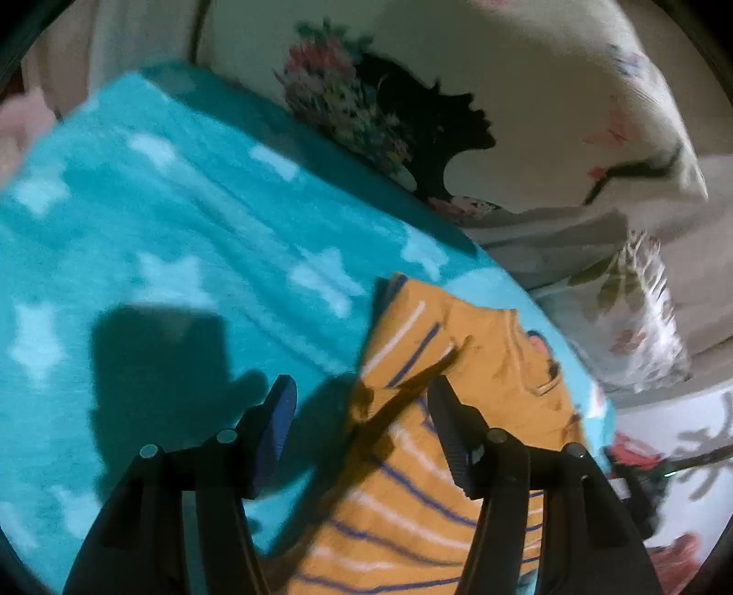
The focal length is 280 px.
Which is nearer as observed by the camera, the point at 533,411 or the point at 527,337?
the point at 533,411

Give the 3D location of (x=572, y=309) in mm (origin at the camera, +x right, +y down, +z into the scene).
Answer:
(303, 4, 325)

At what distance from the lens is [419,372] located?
0.189 m

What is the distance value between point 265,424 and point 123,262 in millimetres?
145

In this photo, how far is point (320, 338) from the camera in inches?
7.14

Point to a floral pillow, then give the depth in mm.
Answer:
(504, 115), 115 mm

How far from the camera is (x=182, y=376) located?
0.137 meters

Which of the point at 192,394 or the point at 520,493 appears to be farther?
the point at 192,394

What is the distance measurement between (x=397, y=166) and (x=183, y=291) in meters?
0.180

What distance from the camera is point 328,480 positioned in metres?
0.160

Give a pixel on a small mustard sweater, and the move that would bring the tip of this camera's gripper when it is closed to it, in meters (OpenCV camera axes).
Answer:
(495,375), offset (0.121, 0.028, 0.101)

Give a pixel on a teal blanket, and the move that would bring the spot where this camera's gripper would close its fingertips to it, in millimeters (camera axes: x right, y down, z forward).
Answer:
(183, 256), offset (-112, -66, 20)

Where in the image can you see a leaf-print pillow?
(632, 311)

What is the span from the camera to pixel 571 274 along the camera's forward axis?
298 mm

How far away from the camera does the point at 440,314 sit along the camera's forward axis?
213mm

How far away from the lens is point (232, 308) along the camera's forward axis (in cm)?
16.1

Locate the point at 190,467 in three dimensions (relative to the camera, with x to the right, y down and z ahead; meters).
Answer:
(-0.050, 0.047, 0.061)

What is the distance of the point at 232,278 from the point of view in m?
0.163

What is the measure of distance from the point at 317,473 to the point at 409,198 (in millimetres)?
243

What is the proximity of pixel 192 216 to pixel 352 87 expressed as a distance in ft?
0.436

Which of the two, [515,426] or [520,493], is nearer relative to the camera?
[520,493]
